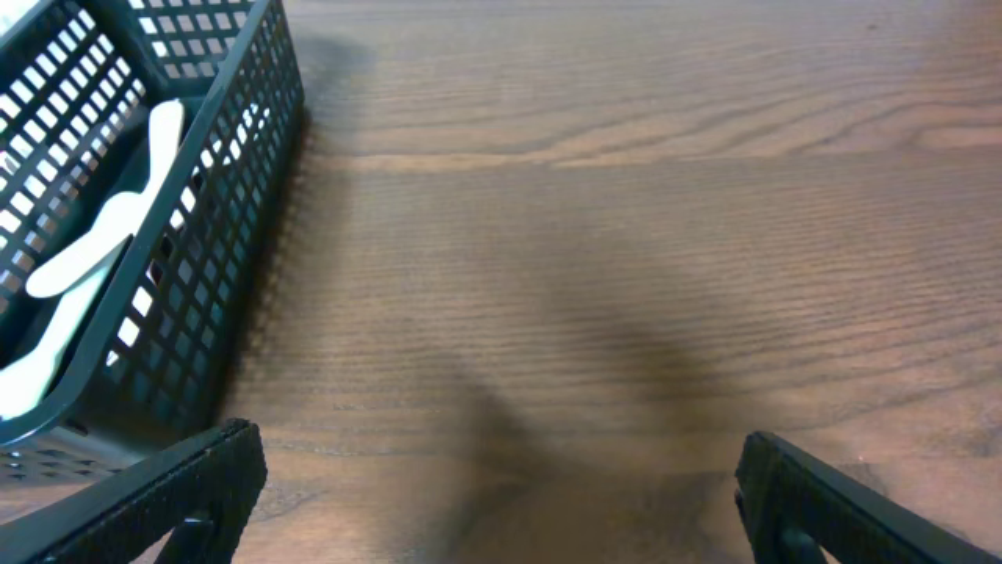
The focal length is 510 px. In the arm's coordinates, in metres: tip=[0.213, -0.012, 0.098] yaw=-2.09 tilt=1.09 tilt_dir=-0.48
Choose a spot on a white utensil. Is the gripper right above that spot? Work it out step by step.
White utensil: pixel (68, 267)
Where the gripper would land: below the image
Error right in the image: about -0.226 m
Error up in the image: about 0.129 m
Image right, in the arm's axes = (cos(yaw), sin(yaw)) = (cos(-2.09), sin(-2.09)) = (-0.496, -0.868)
Image up, in the arm's axes = (-sin(yaw), cos(yaw)) = (0.868, -0.496)
Move = error right * image right + error up * image up = -0.226 * (-0.496, -0.868) + 0.129 * (0.868, -0.496) = (0.224, 0.132) m
New position = tip + move = (0.213, -0.012) + (0.224, 0.132) = (0.437, 0.120) m
Distance to move = sqrt(0.224^2 + 0.132^2) = 0.260 m
Lined up (within 0.02 m)? 0.260 >= 0.02, so no
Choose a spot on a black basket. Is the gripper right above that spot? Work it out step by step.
Black basket: pixel (102, 57)
Where the gripper would land: below the image
Error right in the image: about -0.249 m
Error up in the image: about 0.264 m
Image right, in the arm's axes = (cos(yaw), sin(yaw)) = (cos(-2.09), sin(-2.09)) = (-0.496, -0.868)
Image up, in the arm's axes = (-sin(yaw), cos(yaw)) = (0.868, -0.496)
Move = error right * image right + error up * image up = -0.249 * (-0.496, -0.868) + 0.264 * (0.868, -0.496) = (0.353, 0.085) m
New position = tip + move = (0.213, -0.012) + (0.353, 0.085) = (0.566, 0.073) m
Distance to move = sqrt(0.353^2 + 0.085^2) = 0.363 m
Lined up (within 0.02 m)? 0.363 >= 0.02, so no
